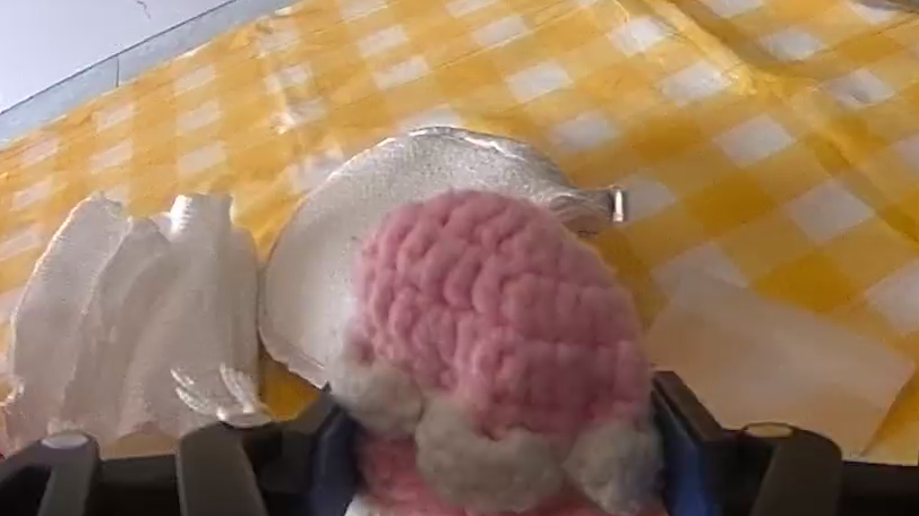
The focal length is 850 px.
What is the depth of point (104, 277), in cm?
28.1
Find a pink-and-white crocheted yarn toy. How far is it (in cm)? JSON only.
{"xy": [496, 377], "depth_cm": 10.6}
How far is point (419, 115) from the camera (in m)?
0.43
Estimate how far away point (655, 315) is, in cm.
30.1
